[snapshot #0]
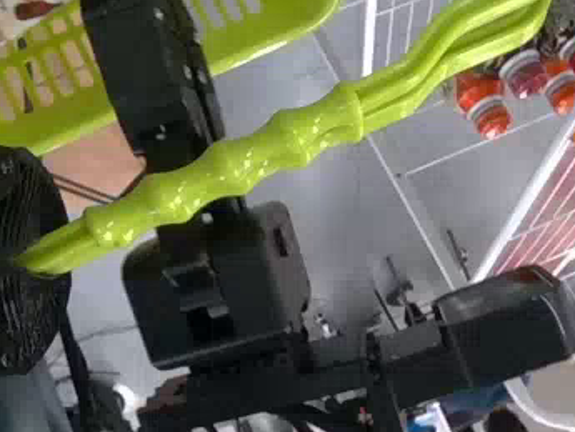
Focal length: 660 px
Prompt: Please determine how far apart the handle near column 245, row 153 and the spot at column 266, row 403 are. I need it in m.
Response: Close to 0.107m.

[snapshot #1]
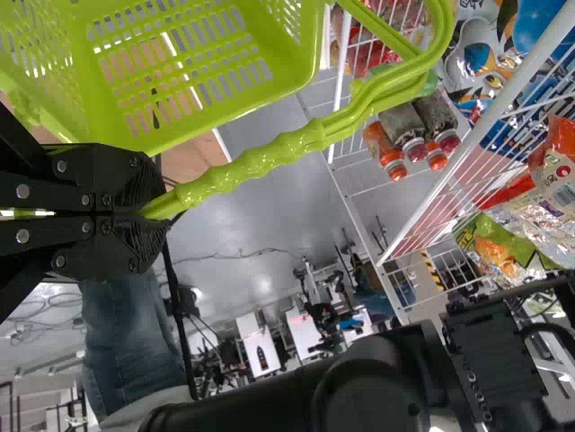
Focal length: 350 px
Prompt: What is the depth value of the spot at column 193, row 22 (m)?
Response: Roughly 0.390m.

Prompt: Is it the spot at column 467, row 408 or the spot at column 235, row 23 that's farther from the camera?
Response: My answer is the spot at column 235, row 23.

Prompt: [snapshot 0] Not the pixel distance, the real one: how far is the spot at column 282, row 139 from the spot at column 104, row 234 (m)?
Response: 0.057m

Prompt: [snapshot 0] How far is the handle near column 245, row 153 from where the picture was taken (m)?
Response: Depth: 0.184m.

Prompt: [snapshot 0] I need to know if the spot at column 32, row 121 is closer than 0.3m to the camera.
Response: No

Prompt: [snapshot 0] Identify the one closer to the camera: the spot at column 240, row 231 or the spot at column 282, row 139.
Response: Going with the spot at column 282, row 139.

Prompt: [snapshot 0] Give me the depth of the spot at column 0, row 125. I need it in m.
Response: It's 0.382m away.

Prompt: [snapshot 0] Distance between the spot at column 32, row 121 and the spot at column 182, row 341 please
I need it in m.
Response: Looks like 0.206m.

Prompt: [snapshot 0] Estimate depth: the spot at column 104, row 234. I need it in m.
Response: Depth: 0.186m.

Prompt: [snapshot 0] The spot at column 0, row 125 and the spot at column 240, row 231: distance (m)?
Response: It comes to 0.225m.

